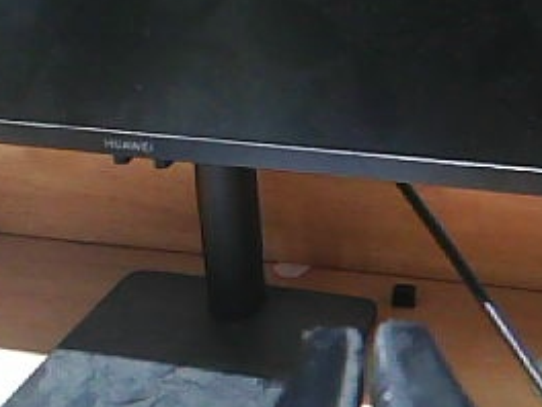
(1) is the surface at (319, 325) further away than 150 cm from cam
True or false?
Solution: False.
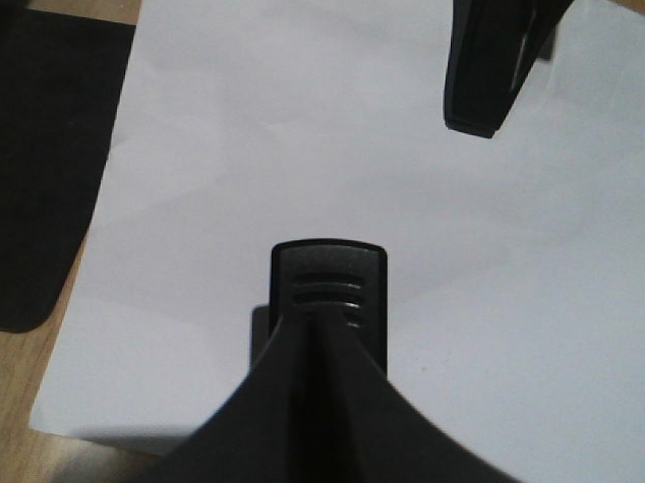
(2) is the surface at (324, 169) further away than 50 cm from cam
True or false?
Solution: False.
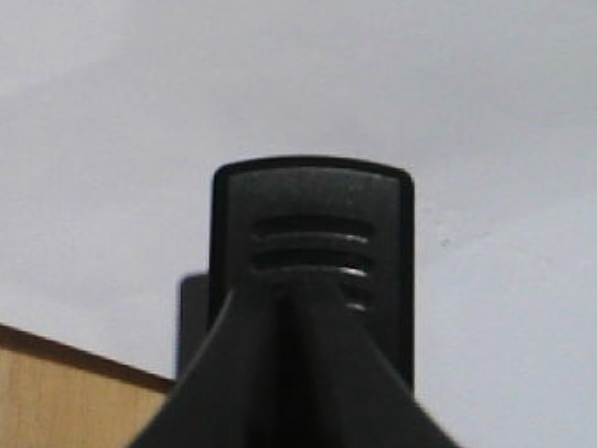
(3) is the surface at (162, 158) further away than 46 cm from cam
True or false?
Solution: False.
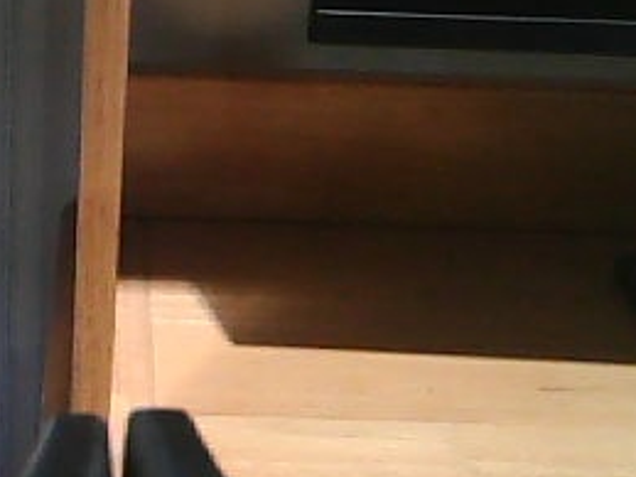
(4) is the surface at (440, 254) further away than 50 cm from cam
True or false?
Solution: True.
